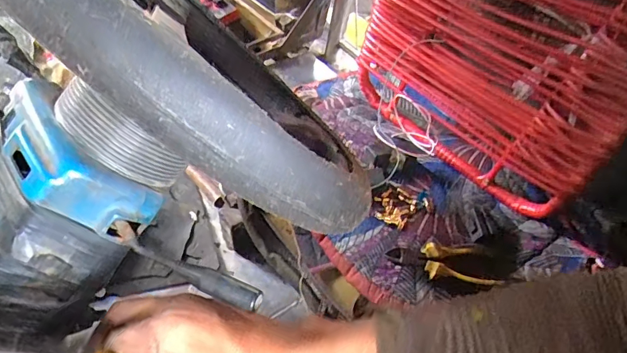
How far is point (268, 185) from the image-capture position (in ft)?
0.701

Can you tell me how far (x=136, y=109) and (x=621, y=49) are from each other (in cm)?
50.8

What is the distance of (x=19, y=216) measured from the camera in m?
0.296

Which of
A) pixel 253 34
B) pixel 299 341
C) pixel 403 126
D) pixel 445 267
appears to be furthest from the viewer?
pixel 253 34

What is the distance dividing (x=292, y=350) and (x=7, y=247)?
0.637 ft

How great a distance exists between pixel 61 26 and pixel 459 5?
1.782 feet

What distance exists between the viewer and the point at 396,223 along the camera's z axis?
1.977 feet

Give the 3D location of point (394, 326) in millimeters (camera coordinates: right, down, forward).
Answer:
(53, 99, 302)

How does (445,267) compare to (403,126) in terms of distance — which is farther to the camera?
(403,126)

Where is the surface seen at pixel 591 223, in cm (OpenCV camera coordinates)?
(44.4, 7.5, 73.4)

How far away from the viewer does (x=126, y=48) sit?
0.174m

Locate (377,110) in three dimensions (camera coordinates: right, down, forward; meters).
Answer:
(0.111, -0.115, 0.796)

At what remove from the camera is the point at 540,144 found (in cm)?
57.3

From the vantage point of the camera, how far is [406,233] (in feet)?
1.967

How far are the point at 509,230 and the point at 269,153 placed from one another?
0.497 meters

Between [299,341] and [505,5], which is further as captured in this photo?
[505,5]

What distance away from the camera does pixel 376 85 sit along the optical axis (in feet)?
2.690

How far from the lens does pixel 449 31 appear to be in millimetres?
637

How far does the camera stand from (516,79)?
587 millimetres

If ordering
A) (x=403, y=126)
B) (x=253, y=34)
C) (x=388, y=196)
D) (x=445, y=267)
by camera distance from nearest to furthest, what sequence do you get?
(x=445, y=267), (x=388, y=196), (x=403, y=126), (x=253, y=34)

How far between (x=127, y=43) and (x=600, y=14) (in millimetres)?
540

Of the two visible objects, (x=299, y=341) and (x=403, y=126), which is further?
(x=403, y=126)

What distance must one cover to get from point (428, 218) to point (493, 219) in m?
0.090
